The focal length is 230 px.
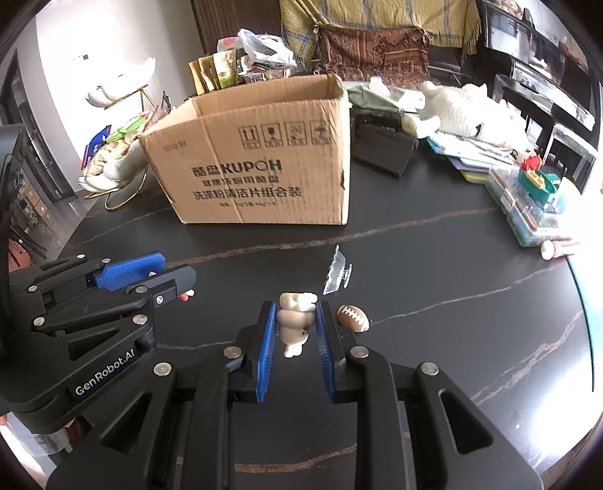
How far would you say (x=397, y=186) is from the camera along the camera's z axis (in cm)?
31.2

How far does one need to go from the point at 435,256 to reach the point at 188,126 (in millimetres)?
298

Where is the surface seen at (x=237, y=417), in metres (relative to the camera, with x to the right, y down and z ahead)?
(-0.050, 0.151, 0.157)

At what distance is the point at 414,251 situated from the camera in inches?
9.40

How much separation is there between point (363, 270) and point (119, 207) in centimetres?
52.0

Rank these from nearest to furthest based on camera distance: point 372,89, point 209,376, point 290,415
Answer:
point 209,376 → point 290,415 → point 372,89

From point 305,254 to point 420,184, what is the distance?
21.2cm

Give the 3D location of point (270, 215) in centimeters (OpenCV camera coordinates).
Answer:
(-3.0, -3.6, 27.9)

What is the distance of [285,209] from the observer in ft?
0.875

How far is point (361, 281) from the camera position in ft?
0.745

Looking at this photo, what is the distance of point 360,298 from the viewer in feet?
0.708

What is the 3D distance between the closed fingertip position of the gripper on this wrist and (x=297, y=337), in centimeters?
1.9

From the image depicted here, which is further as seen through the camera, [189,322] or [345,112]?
[189,322]

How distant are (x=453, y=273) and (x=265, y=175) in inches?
9.10

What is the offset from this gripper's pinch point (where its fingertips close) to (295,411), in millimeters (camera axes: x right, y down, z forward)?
(-1, 102, 28)

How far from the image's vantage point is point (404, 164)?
12.57 inches

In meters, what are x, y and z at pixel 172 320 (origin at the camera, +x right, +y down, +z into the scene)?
(-0.139, 0.085, 0.226)

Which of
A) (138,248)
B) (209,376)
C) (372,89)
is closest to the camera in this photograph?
(209,376)

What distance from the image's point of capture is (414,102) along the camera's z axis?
322 millimetres

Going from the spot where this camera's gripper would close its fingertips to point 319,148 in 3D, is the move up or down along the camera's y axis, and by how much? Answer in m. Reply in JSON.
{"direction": "up", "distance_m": 0.124}

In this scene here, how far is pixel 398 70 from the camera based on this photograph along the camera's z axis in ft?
3.388

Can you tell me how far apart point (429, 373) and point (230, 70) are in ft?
5.512

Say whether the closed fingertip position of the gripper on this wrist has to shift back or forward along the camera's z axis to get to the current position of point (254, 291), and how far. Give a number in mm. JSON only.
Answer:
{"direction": "forward", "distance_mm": 109}

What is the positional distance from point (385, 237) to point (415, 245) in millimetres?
37

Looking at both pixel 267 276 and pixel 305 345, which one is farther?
pixel 267 276

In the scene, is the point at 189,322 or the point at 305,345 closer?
the point at 305,345

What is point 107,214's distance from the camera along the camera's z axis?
1.337 feet
